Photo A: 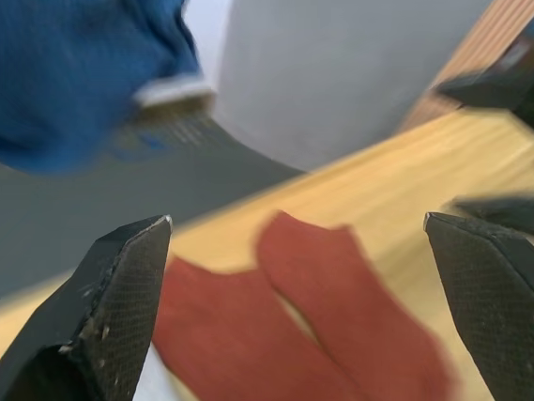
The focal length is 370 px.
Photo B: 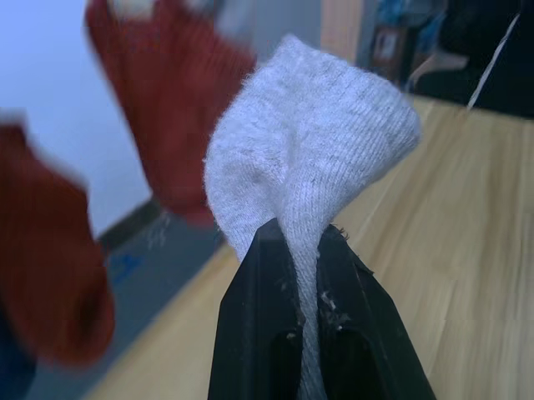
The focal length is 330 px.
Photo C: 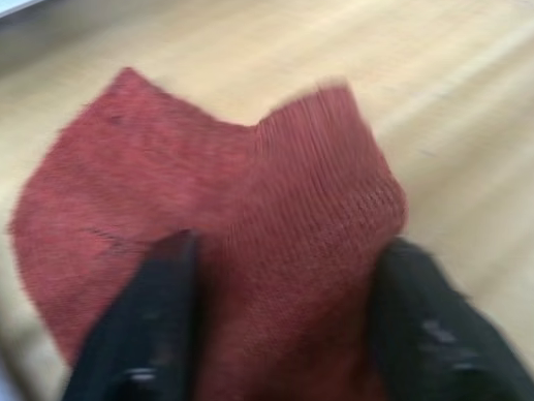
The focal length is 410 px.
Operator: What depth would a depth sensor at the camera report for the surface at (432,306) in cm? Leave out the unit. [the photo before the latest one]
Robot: 23.7
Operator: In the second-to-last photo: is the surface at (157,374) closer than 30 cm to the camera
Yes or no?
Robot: Yes
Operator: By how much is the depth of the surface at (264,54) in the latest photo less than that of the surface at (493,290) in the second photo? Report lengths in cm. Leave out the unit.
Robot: 11.6
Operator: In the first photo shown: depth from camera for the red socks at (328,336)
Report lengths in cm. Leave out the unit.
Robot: 25.8
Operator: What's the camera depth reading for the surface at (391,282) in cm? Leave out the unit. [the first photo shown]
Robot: 30.3
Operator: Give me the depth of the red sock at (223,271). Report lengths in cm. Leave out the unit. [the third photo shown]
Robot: 8.0
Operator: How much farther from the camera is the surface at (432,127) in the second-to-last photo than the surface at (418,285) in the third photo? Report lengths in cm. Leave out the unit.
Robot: 35.9
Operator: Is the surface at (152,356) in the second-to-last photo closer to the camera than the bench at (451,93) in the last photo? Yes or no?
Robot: No
